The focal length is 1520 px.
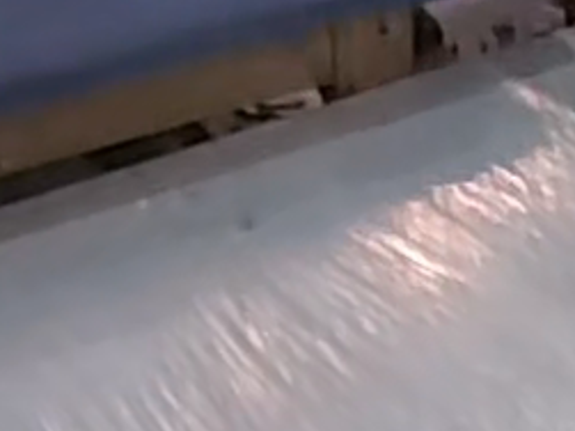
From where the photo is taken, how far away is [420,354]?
1187mm

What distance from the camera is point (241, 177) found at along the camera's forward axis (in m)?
1.375

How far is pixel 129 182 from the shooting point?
1376 millimetres

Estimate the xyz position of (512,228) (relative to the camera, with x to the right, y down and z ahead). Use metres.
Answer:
(0.190, 0.010, 1.299)

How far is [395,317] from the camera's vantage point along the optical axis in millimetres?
1224

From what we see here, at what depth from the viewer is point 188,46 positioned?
1.396m

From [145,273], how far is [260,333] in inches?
4.93

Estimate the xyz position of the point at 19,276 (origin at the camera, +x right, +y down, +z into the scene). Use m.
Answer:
(-0.227, 0.051, 1.282)

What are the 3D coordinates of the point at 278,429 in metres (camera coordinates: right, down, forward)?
(-0.007, 0.157, 1.123)

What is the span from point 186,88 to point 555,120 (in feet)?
1.134

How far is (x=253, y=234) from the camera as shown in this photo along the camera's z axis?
131.4cm

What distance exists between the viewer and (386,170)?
1363 mm

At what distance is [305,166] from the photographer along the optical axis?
4.527ft

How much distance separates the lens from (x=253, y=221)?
1.331 m
